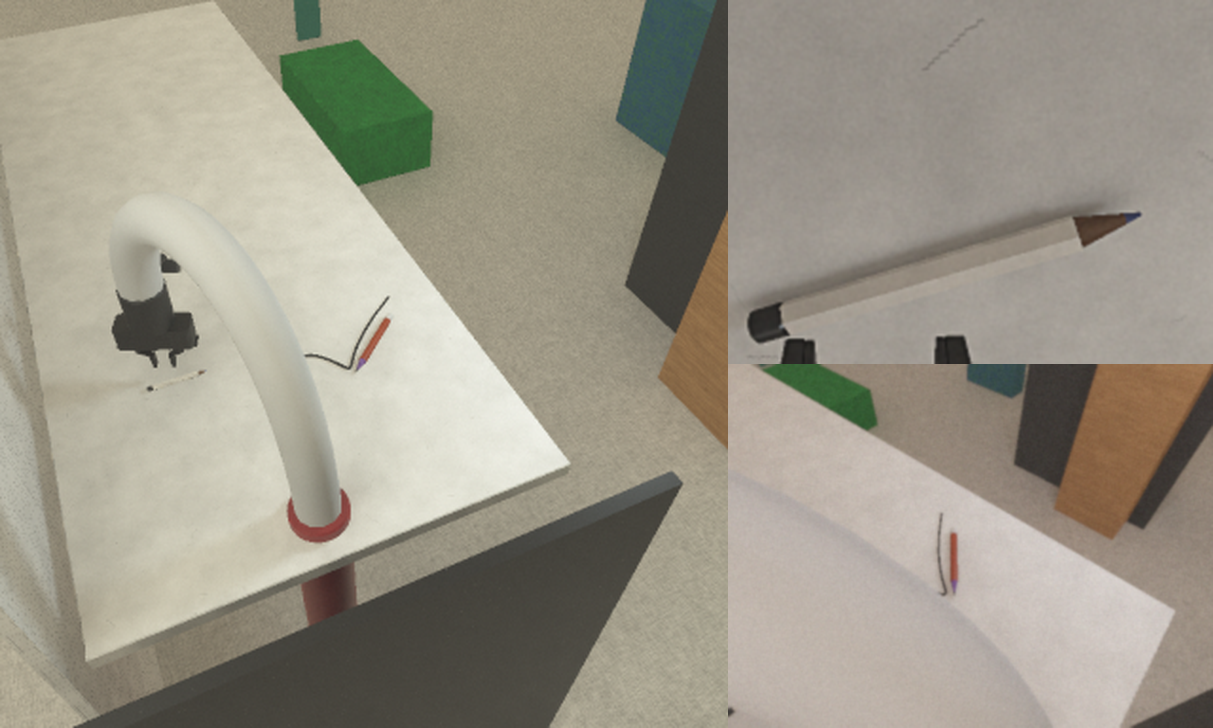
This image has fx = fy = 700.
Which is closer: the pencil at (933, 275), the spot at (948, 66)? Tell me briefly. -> The spot at (948, 66) is closer to the camera.
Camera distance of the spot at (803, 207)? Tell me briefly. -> Maybe 163 mm.
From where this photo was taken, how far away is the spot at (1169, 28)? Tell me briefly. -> Somewhere near 146 mm.
